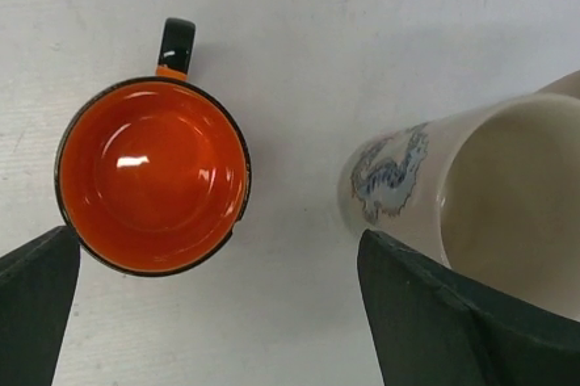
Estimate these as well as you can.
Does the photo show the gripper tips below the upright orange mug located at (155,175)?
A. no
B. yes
B
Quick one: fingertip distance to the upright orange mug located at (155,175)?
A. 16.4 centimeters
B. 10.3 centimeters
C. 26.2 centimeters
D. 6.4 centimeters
A
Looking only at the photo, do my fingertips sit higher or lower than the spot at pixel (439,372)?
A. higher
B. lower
A
